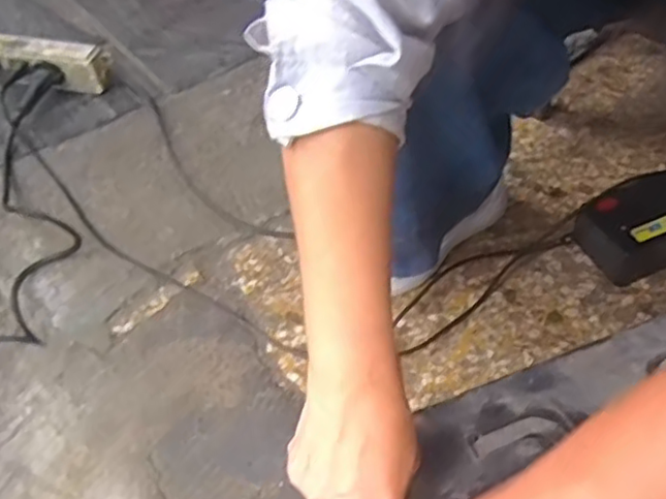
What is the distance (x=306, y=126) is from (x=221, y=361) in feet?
1.392

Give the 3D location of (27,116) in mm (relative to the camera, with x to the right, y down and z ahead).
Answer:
(-368, -160, 872)

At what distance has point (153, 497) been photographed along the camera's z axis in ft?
2.170

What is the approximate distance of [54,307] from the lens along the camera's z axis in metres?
0.781

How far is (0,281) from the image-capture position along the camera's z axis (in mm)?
816

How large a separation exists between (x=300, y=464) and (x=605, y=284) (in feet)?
1.615

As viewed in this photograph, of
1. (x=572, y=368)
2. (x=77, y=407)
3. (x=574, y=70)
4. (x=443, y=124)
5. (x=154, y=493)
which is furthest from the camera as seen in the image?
(x=574, y=70)

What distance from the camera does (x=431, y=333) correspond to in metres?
0.722

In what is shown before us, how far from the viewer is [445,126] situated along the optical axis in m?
0.536

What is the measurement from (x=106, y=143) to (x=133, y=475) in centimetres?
39.3

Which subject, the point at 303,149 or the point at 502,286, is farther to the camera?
the point at 502,286

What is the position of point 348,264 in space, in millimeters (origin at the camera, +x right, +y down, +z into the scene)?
(9, 9, 369)

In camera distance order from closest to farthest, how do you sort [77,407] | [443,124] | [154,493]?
[443,124]
[154,493]
[77,407]

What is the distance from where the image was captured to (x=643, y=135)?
0.898 metres

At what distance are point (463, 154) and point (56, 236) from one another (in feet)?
1.523

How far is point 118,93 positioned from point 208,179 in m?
0.172

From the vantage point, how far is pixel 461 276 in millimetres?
768

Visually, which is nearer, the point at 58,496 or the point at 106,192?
the point at 58,496

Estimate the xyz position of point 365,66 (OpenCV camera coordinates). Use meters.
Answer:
(0.017, -0.093, 0.354)

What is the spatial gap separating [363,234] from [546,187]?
0.550 m

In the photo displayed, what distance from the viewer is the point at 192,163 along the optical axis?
843 mm

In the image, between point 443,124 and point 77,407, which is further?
point 77,407

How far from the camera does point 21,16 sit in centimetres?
103.5
